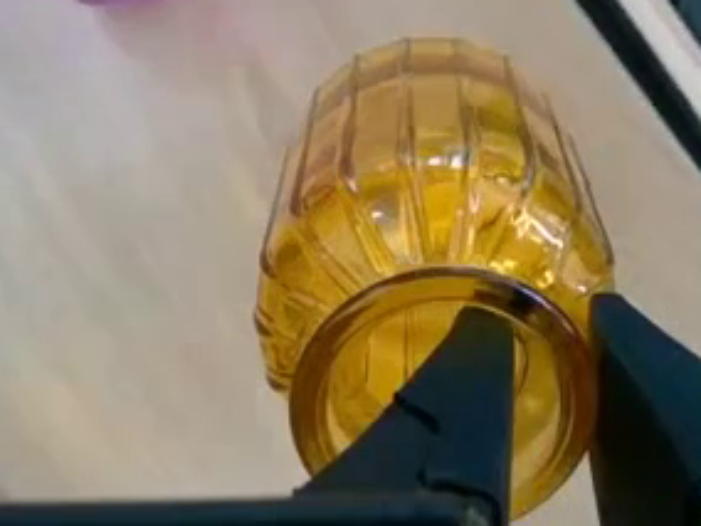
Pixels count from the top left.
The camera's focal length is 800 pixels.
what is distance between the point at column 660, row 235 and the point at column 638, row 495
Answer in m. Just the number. 0.14
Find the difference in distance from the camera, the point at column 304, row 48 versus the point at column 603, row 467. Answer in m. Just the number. 0.12
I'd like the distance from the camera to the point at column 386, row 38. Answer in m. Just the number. 0.21
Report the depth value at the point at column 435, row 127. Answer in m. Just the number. 0.11
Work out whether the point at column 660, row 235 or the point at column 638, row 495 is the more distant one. point at column 660, row 235
